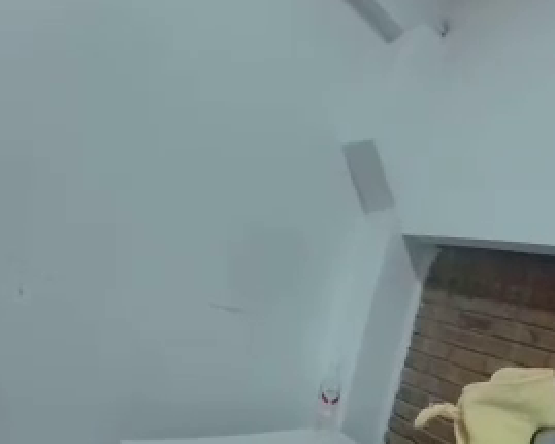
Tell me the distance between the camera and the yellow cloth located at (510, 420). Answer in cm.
Measured from the camera, the yellow cloth located at (510, 420) is 13.8 centimetres away.
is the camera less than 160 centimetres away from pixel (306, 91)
yes
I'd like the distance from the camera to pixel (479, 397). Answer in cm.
From the lens, pixel (479, 397) is about 15.6 centimetres away.
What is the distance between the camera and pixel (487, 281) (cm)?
The range from the camera to pixel (487, 281) is 75.7 centimetres.
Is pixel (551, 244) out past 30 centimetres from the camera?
yes
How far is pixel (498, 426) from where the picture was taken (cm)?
The distance between the lens and pixel (498, 426) is 13.9 centimetres.
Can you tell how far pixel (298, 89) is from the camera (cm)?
Pixel (298, 89) lies at roughly 96.3 centimetres from the camera.
